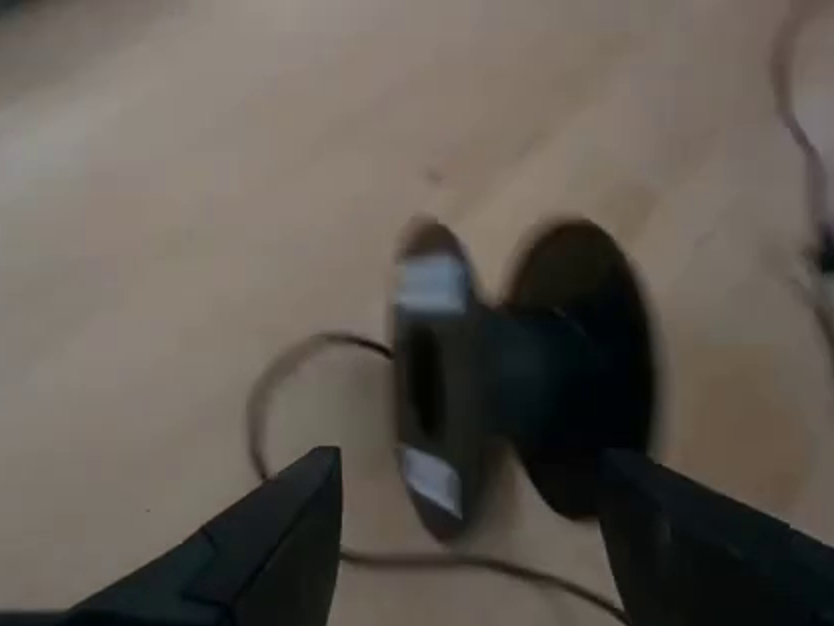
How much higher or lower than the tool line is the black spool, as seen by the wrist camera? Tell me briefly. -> Roughly 0.3 inches up.
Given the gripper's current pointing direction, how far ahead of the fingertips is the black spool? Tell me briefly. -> The black spool: 1.1 inches.
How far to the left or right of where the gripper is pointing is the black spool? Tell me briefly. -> 0.5 inches right to line up with the black spool.
